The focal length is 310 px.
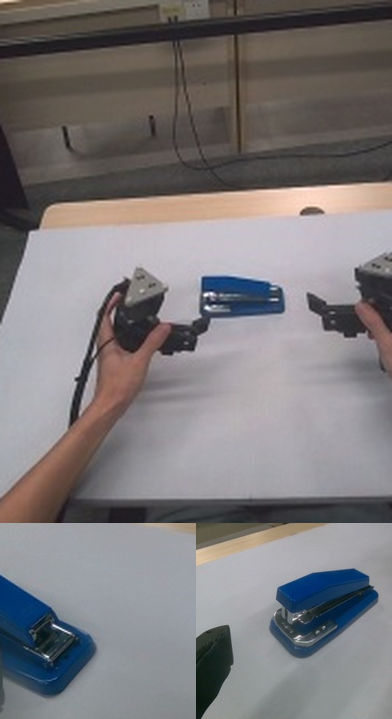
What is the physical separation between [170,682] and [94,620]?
0.075 m

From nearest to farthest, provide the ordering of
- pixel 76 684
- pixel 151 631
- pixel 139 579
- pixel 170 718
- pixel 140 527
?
pixel 170 718
pixel 76 684
pixel 151 631
pixel 139 579
pixel 140 527

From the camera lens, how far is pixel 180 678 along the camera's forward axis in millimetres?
177

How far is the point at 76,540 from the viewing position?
32.1 centimetres

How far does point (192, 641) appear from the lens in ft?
0.648

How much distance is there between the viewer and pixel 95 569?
0.276 meters

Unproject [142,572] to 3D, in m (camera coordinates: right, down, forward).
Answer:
(0.039, -0.042, 0.263)

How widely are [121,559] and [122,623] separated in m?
0.086

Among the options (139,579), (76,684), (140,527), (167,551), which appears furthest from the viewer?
(140,527)

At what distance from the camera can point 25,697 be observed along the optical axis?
7.15 inches

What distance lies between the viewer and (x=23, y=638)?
0.591 feet

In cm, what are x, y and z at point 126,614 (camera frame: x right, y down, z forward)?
(2.2, -0.5, 22.6)

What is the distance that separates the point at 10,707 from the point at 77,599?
102 millimetres

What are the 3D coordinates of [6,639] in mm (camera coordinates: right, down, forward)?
(-57, 12, 194)

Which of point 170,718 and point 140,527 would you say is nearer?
point 170,718

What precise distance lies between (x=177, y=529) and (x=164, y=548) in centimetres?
8.8

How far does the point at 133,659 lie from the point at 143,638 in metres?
0.019

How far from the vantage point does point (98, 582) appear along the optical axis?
260mm

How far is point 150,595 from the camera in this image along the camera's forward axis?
9.41 inches

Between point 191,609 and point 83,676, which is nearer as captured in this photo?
point 83,676

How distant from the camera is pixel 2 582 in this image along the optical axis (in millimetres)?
192

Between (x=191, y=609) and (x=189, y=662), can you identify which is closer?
(x=189, y=662)

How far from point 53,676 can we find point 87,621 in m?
0.060
